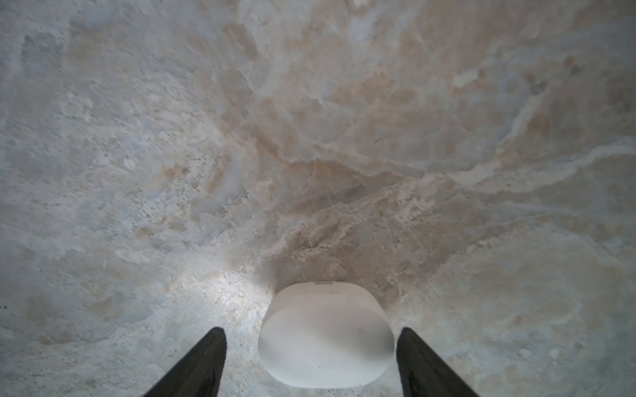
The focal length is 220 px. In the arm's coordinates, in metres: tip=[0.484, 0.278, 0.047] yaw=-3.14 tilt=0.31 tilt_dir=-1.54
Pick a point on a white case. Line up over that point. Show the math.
White case: at (325, 338)
Spot straight below the gripper: (309, 337)
Gap right in the image ~ 0.007 m
Gap up in the image ~ 0.001 m
Image right, in the arm's axes = (cos(yaw), sin(yaw)) = (cos(-3.14), sin(-3.14)) = (-1.000, -0.002)
Image up, in the arm's axes = (-sin(yaw), cos(yaw)) = (0.002, -1.000)
Move = gap right * image right + gap up * image up = 0.007 * (-1.000, -0.002) + 0.001 * (0.002, -1.000) = (-0.007, -0.001) m
Goal = tip + move = (0.484, 0.278) + (-0.007, -0.001) = (0.477, 0.277) m
Length of the move = sqrt((-0.007)**2 + (-0.001)**2) = 0.007 m
Lined up before the move (within 0.02 m)? 0.007 < 0.02, so yes
